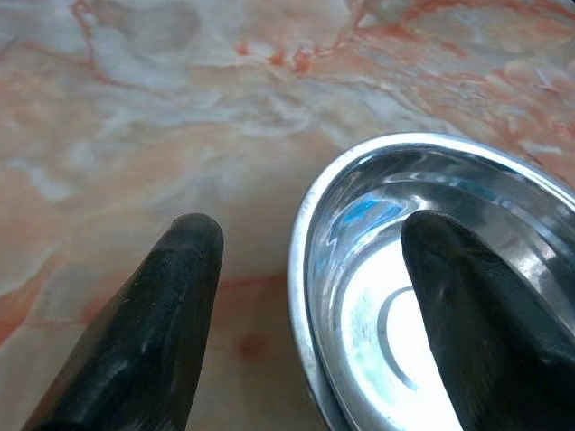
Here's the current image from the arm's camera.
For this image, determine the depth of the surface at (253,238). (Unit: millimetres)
167 mm
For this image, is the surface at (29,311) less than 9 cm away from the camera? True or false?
false
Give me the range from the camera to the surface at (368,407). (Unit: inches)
5.4 in
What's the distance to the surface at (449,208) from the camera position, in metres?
0.168 m
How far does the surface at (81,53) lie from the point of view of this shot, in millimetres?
211 mm
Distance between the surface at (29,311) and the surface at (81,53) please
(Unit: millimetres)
154 mm
